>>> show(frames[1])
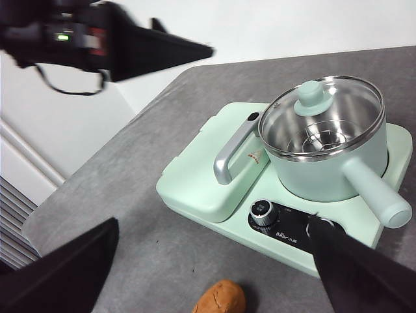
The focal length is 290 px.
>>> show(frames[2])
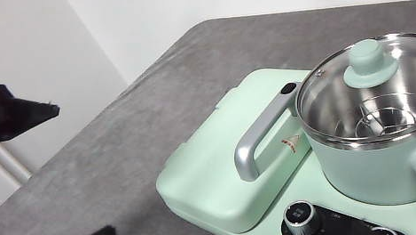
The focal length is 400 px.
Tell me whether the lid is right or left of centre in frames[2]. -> right
